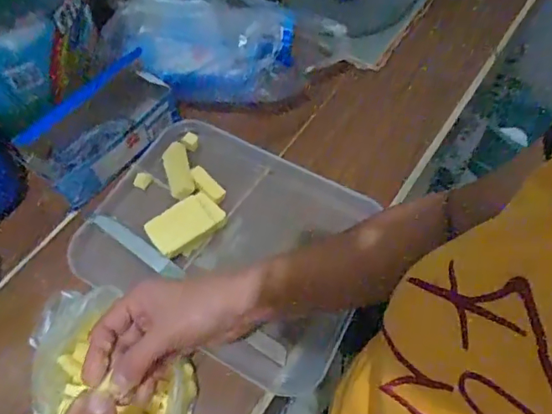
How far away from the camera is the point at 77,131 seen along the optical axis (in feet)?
1.850

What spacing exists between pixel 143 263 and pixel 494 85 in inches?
20.58

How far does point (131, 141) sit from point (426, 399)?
1.482 ft

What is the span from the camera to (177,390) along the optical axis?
1.489ft

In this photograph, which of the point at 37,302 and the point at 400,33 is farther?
the point at 400,33

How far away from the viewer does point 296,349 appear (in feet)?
1.630

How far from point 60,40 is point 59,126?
9.3cm

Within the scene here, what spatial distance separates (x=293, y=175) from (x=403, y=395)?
1.114 feet

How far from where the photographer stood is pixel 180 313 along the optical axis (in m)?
0.388

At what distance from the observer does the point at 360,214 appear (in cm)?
57.3

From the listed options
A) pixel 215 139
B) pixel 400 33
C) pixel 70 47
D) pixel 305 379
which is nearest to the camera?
pixel 305 379

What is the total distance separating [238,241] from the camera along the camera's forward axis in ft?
1.852

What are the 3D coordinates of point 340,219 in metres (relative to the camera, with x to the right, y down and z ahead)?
(0.076, 0.014, 0.574)

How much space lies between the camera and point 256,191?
0.574 m

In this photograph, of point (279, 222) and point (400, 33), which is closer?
point (279, 222)

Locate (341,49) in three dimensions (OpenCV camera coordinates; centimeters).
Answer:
(10.0, -24.0, 73.8)

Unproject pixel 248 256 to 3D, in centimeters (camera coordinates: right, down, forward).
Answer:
(-3.1, 5.7, 56.2)

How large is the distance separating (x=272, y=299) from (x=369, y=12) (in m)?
0.942

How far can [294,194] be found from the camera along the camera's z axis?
0.578 meters

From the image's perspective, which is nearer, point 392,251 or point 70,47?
point 392,251

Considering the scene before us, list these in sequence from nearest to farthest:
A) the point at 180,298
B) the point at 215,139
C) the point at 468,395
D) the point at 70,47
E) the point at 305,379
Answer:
1. the point at 468,395
2. the point at 180,298
3. the point at 305,379
4. the point at 70,47
5. the point at 215,139

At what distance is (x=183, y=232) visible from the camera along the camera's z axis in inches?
21.24

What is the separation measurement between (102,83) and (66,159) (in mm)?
96
